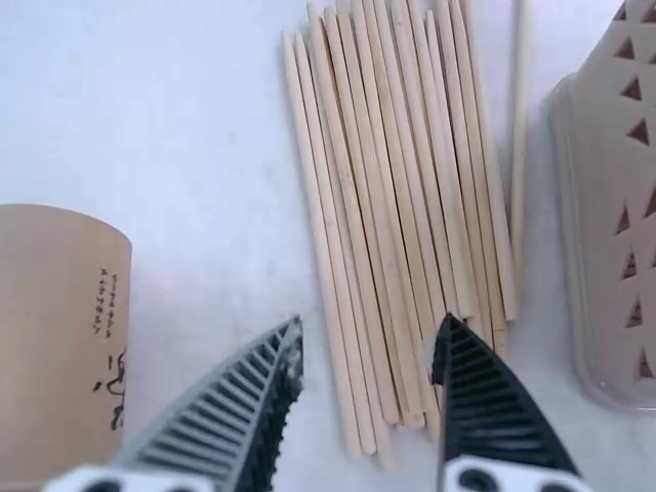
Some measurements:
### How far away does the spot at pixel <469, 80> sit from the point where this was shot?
20.6 cm

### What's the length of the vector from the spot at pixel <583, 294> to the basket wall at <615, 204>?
3.9 cm

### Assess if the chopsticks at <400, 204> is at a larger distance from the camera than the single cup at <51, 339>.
yes

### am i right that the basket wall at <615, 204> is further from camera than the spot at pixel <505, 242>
no

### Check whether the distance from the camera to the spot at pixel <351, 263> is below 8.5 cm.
no

